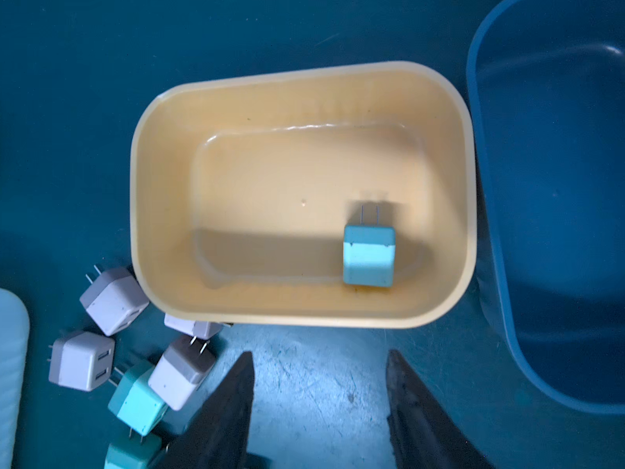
Query: Could you estimate how far the point at [425, 423] is from the camera (centimeters)? Just the number.
Result: 6.2
Query: Could you estimate how far the point at [399, 446] is from the camera (centimeters)? Just the number.
Result: 8.0
Query: Could you estimate how far the point at [483, 379] is from the camera (centimeters)? Just the number.
Result: 22.7
Query: Could you estimate how far the point at [162, 317] is from the camera (centimeters)? Just the number.
Result: 27.0
Query: Could you estimate how far the point at [101, 330] is from the camera (centimeters)? Just the number.
Result: 28.1
Query: Could you estimate how far the point at [345, 355] is from the camera (centimeters)? Just the number.
Result: 24.4
Query: Looking at this photo, what's the depth of the point at [338, 16] (centimeters)? Just the number.
Result: 23.8
